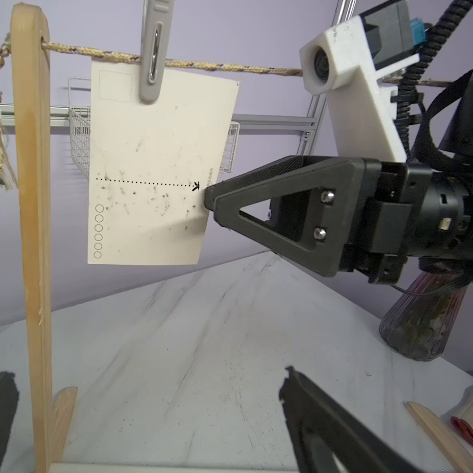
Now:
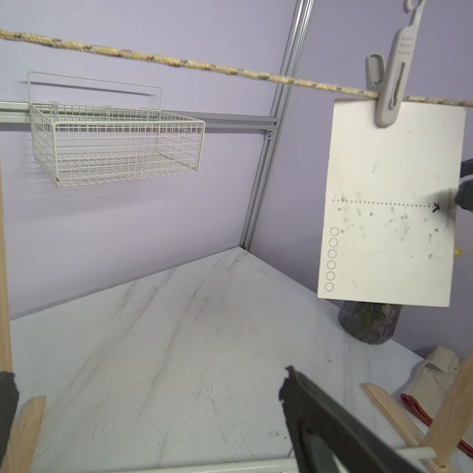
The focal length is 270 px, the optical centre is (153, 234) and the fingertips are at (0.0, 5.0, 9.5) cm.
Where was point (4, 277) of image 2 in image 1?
[49, 270]
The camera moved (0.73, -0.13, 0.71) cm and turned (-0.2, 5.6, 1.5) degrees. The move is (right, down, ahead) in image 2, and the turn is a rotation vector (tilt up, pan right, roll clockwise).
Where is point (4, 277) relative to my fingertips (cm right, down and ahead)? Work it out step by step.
Same point in image 1: (49, 270)
Lens distortion: small, but non-square pixels can throw off triangulation
Depth ~ 21.3 cm
Right of the camera ~ -11.8 cm
Down from the camera ~ 3.1 cm
From the fingertips = (right, down, depth) - fingertips = (-11.8, 3.1, 21.3) - (0.0, 5.0, 9.5) = (-11.8, -1.9, 11.8) cm
If I closed now, would that point be between the fingertips? no
